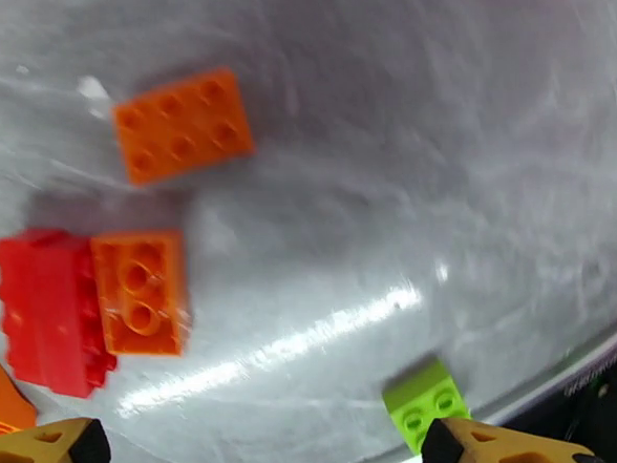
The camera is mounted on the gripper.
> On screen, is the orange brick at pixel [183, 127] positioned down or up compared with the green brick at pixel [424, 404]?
up
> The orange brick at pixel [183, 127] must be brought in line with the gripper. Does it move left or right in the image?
right
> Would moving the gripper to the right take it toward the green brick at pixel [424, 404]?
yes
